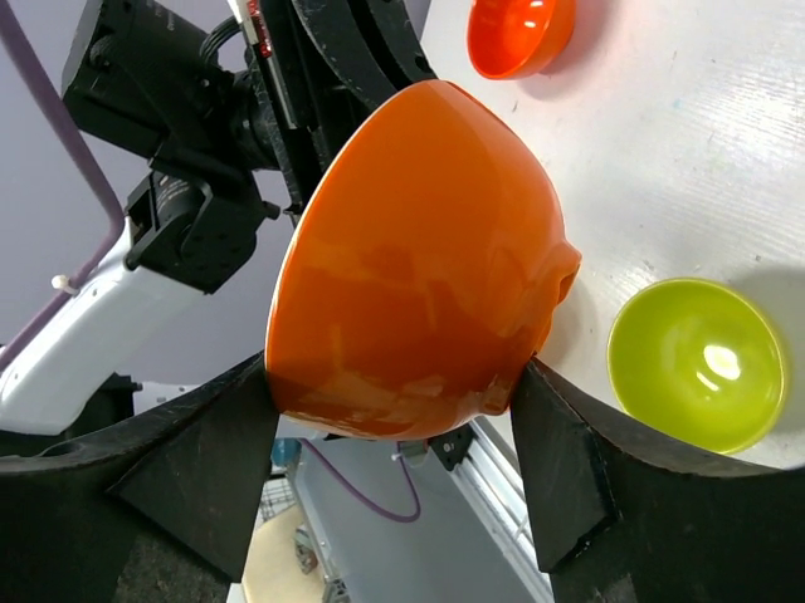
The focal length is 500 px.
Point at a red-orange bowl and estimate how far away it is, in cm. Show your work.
Pixel: (520, 32)
Edges: (467, 40), (569, 40)
Size in pixels = 569 - 467 = 102 px
True size ≈ 9.8 cm
Distance from the camera = focal length × true size / size in pixels = 500 × 9.8 / 102 = 48.0 cm
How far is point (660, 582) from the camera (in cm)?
6.3
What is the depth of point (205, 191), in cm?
27.3
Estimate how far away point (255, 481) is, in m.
0.12
